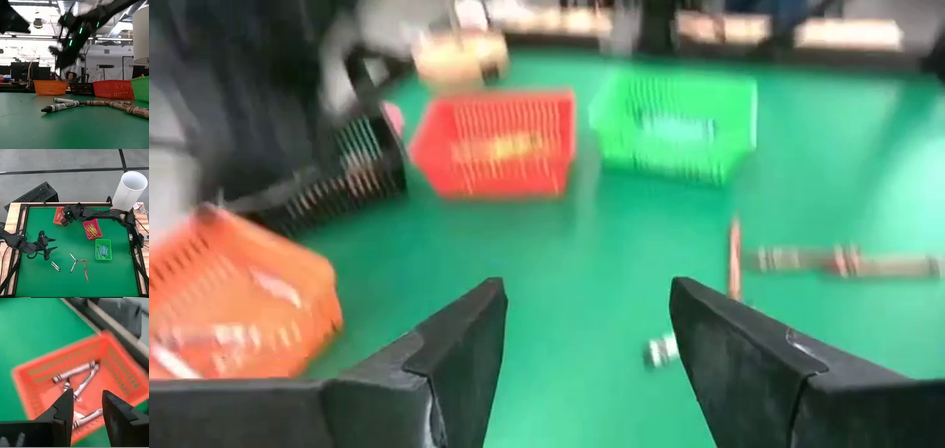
- How far does the TCP still need to travel forward to reach the level of the loose crayons at pixel [734, 254] in cm?
= 20.7
- The loose crayons at pixel [734, 254]: left or right of the hand?
= right
